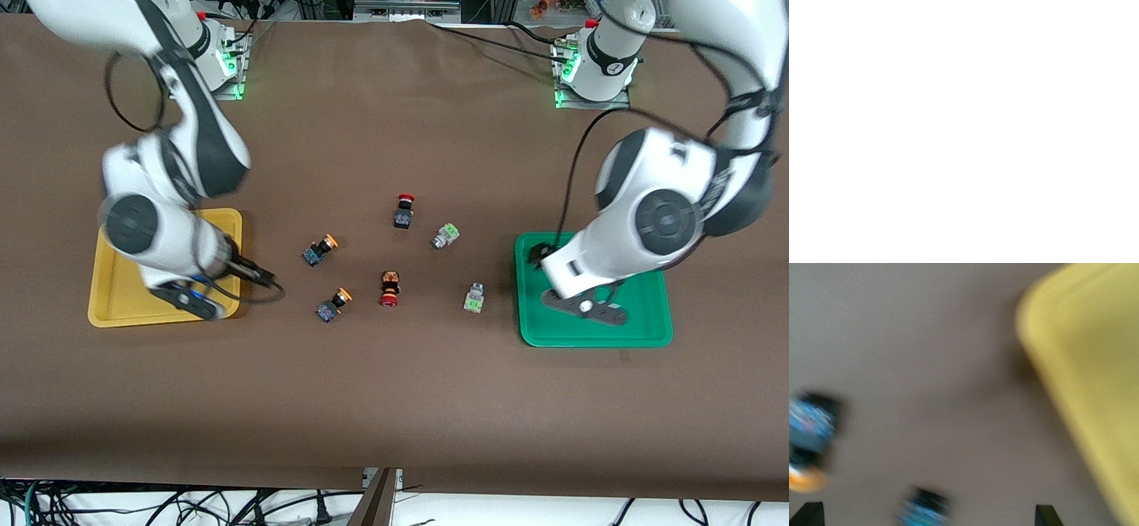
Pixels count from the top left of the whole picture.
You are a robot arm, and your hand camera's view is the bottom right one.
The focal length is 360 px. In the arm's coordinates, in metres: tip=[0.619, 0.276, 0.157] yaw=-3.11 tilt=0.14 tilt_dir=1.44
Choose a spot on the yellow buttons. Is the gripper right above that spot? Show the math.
Yellow buttons: at (807, 436)
Spot straight below the gripper: (947, 405)
Offset right in the image ≈ -0.124 m
Offset up in the image ≈ -0.025 m
Image right, in the arm's axes = (cos(yaw), sin(yaw)) = (cos(-3.11), sin(-3.11)) = (-1.000, -0.032)
Image up, in the arm's axes = (-sin(yaw), cos(yaw)) = (0.032, -1.000)
Move = offset right * image right + offset up * image up = -0.124 * (-1.000, -0.032) + (-0.025) * (0.032, -1.000) = (0.123, 0.029) m
New position = tip + move = (0.619, 0.276) + (0.123, 0.029) = (0.742, 0.305) m
Distance to move = sqrt(0.123^2 + 0.029^2) = 0.126 m
Lined up (within 0.02 m)? 0.126 >= 0.02, so no
